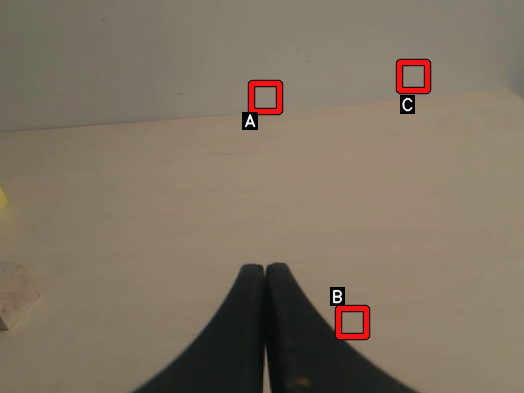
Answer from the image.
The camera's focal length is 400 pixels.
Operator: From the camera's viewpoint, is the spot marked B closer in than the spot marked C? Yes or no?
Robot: yes
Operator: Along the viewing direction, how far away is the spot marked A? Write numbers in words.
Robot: six hundred seventy-four millimetres
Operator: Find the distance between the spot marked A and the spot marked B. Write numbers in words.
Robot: four hundred forty-one millimetres
